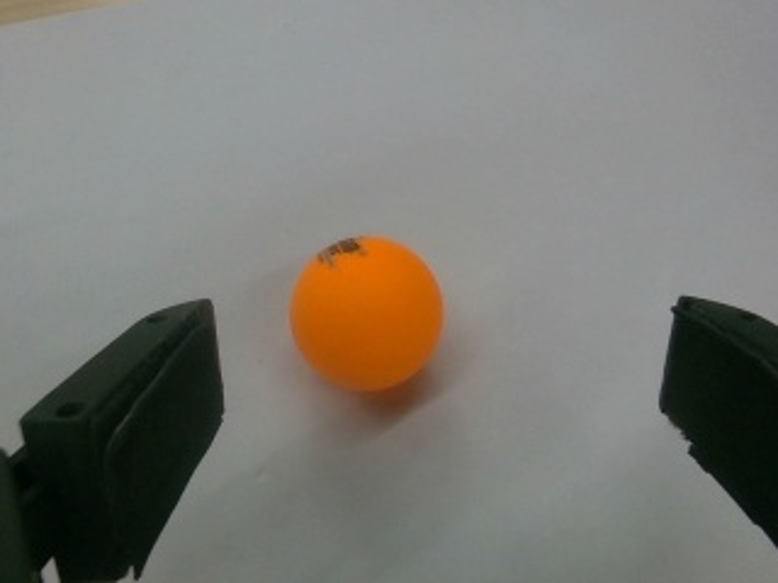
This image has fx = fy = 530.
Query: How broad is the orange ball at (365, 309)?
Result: 0.038 meters
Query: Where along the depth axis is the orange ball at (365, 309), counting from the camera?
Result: 0.124 meters
